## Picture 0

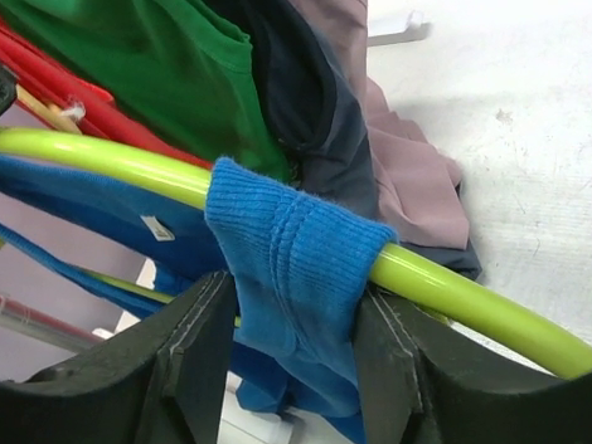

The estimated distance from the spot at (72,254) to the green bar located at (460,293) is 685mm.
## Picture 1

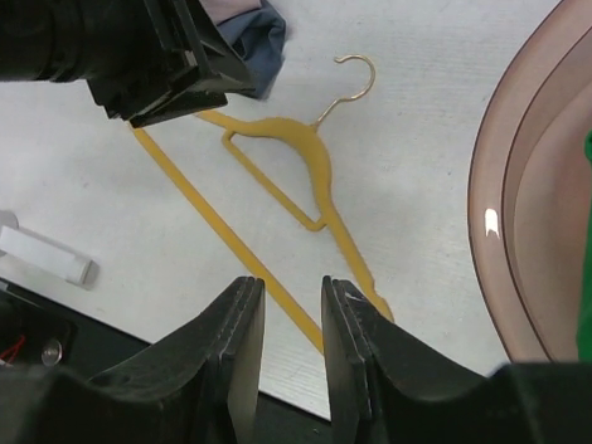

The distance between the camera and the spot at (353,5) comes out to 486mm.
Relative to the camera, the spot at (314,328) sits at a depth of 428mm.
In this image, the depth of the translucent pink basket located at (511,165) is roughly 302mm.
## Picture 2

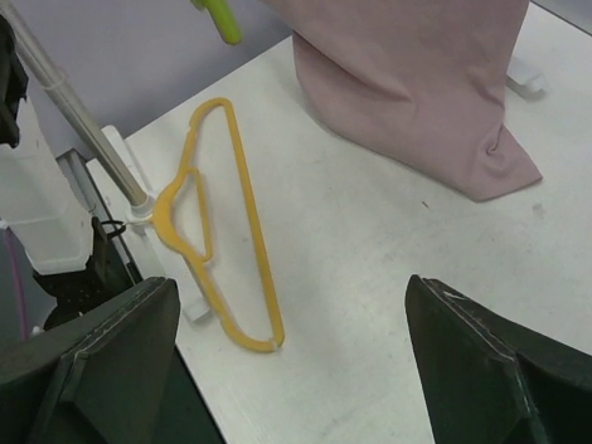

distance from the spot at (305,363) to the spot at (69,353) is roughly 488mm
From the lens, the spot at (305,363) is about 551mm away.
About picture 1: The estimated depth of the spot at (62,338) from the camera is 540mm.
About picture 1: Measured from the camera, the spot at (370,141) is 445mm away.
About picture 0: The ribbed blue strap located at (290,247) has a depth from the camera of 125mm.
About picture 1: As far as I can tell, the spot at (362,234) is 430mm from the camera.
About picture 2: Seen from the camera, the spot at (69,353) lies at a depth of 85mm.
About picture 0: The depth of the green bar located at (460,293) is 117mm.
